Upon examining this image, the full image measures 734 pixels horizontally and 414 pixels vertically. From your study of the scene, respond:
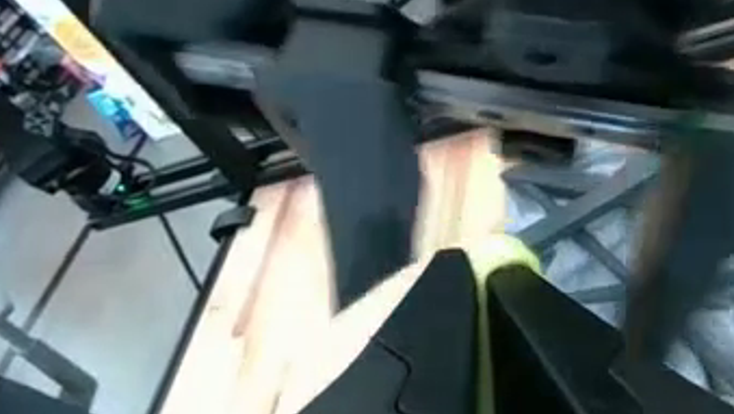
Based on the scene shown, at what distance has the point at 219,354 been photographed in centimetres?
68.4

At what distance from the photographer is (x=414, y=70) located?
0.15 m

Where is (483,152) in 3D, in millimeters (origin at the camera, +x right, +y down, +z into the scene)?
(114, -53, 673)

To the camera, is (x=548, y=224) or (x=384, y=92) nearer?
(x=384, y=92)

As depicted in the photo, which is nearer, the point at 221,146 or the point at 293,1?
the point at 293,1

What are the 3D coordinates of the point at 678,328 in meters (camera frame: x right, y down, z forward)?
(0.059, 0.023, 0.131)

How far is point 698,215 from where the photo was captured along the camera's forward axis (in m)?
0.13

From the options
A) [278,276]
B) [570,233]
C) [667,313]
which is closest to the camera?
[667,313]

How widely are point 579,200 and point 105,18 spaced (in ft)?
1.39

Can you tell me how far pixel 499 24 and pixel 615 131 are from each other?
0.106 feet

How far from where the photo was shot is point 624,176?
506 mm

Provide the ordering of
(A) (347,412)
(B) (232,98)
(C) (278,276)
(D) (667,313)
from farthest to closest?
(C) (278,276)
(B) (232,98)
(D) (667,313)
(A) (347,412)

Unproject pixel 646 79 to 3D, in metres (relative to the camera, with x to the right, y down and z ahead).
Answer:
(0.056, -0.026, 0.137)

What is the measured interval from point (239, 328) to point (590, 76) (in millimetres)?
599

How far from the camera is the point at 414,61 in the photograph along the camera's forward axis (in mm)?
146

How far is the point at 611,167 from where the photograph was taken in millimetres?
523

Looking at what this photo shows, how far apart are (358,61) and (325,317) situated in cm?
51.8

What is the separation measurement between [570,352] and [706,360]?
38.6cm

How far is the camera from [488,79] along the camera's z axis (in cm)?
14.5

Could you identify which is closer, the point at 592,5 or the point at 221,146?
the point at 592,5

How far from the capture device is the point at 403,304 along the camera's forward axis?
0.276ft

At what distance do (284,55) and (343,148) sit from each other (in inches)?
0.88

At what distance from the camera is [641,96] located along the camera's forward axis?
13.8 cm
